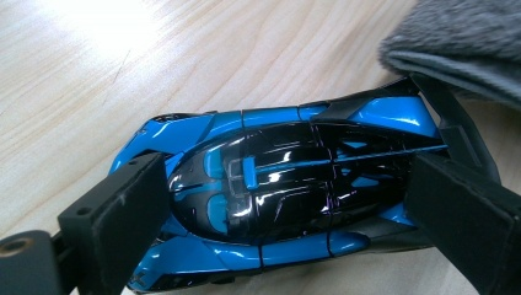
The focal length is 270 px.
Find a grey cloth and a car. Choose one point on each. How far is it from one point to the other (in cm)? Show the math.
Grey cloth: at (455, 42), depth: about 9.9 cm
Car: at (288, 175), depth: about 9.2 cm
Gap across the image: about 8.0 cm
Depth gap = 9.9 - 9.2 = 0.7 cm
Total distance = sqrt(gap across the image^2 + depth gap^2) = sqrt(8.0^2 + 0.7^2) = 8.0 cm
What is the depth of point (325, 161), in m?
0.094
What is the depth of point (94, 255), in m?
0.056
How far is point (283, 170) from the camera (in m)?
0.092
